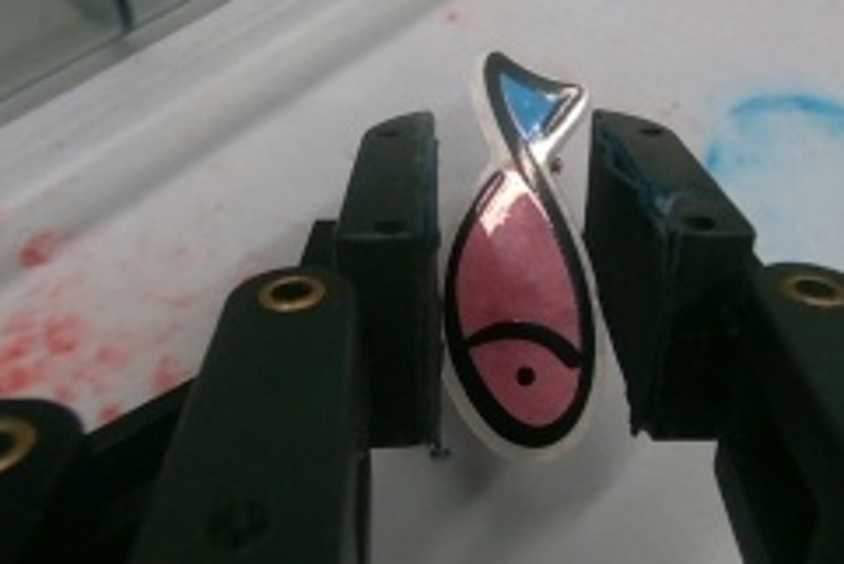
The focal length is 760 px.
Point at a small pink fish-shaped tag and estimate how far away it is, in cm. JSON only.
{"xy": [520, 341], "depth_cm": 9.2}
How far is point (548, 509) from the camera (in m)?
0.105
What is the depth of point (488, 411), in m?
0.091
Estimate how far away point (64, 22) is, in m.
0.127
